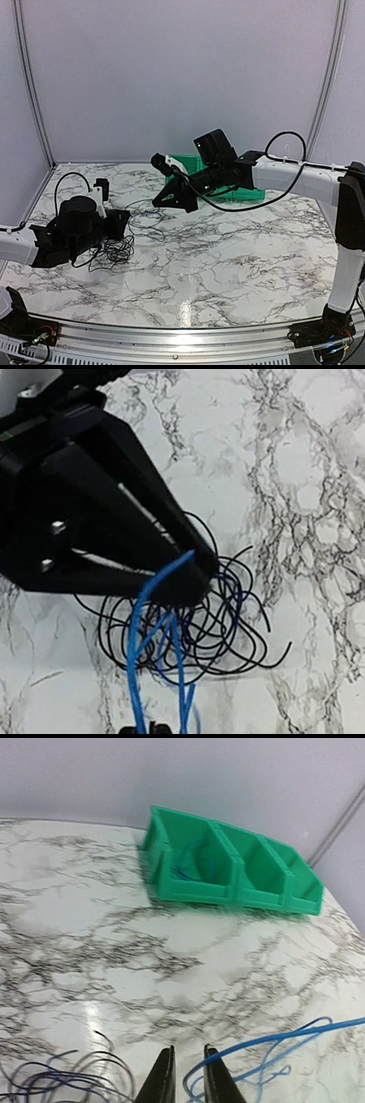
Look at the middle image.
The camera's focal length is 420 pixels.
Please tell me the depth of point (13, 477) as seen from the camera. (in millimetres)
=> 130
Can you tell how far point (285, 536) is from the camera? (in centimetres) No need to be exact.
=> 37
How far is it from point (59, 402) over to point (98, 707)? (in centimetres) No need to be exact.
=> 22
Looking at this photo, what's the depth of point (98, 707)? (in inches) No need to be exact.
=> 12
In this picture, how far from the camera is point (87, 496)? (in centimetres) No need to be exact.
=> 15
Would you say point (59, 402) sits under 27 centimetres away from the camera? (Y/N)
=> Y
